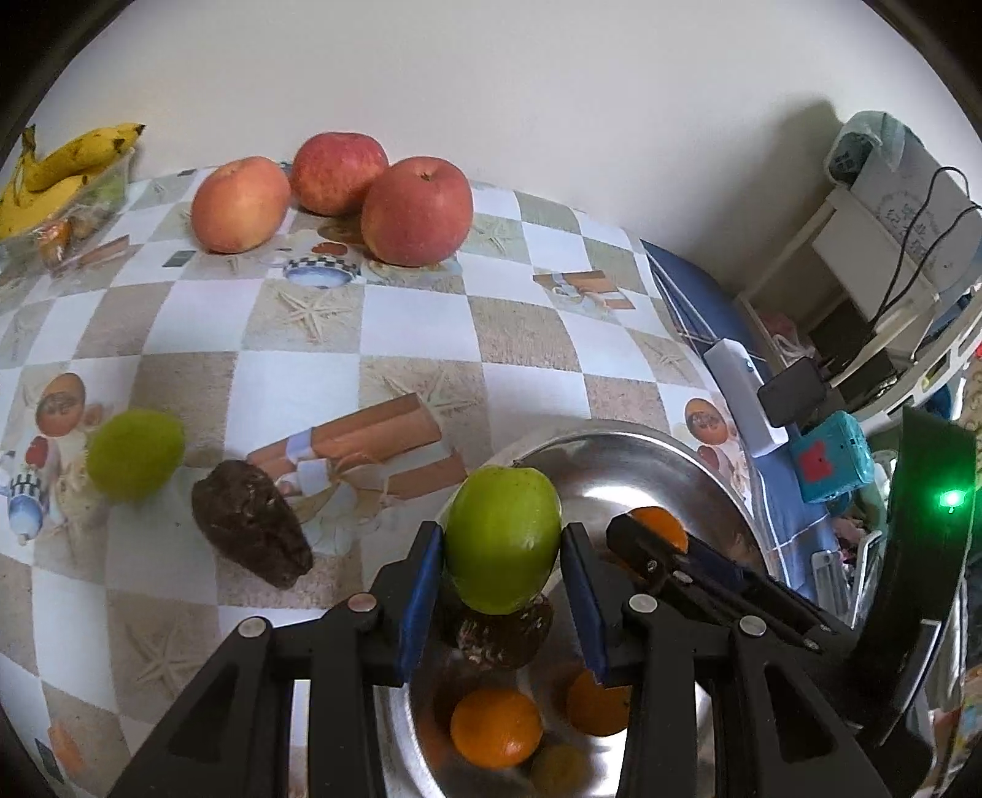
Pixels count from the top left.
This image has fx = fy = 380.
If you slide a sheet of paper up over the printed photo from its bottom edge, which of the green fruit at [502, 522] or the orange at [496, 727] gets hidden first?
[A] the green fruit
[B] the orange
[B] the orange
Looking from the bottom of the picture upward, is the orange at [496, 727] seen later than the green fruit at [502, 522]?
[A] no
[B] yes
[A] no
